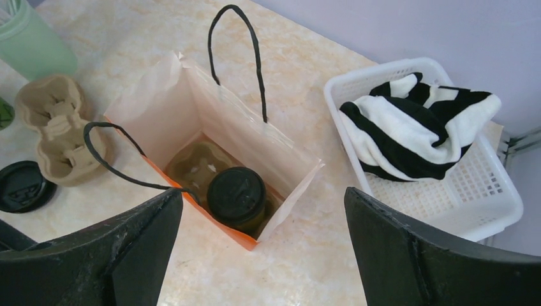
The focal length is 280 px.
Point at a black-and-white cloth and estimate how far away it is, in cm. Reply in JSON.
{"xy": [414, 123], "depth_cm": 46.3}
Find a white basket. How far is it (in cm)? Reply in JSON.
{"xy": [468, 204], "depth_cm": 54.7}
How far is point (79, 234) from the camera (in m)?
0.09
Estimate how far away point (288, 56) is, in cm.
66.3
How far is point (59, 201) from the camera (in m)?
0.51
